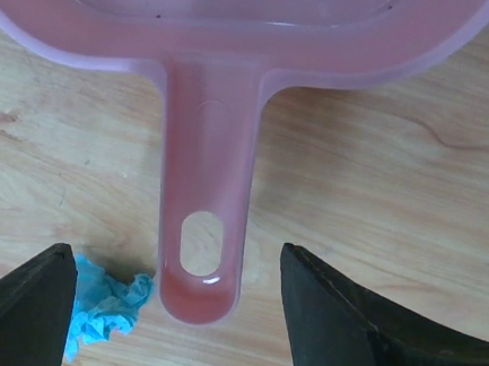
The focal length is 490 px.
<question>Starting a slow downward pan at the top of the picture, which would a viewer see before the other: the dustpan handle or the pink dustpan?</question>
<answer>The pink dustpan</answer>
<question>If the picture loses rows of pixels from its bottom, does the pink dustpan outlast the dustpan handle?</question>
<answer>Yes</answer>
